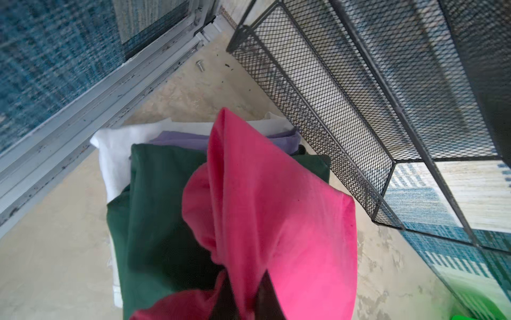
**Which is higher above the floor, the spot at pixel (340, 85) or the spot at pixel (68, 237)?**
spot at pixel (340, 85)

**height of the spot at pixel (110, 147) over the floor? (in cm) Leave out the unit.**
3.7

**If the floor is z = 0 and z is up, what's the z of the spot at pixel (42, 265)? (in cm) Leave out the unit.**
0.0

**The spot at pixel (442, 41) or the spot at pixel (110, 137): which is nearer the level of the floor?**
spot at pixel (110, 137)

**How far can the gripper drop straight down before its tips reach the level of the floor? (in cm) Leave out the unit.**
16.5

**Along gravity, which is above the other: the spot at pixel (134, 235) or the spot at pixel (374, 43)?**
spot at pixel (374, 43)

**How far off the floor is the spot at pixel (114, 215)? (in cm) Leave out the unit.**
7.5

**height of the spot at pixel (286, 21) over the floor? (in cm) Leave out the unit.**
8.6

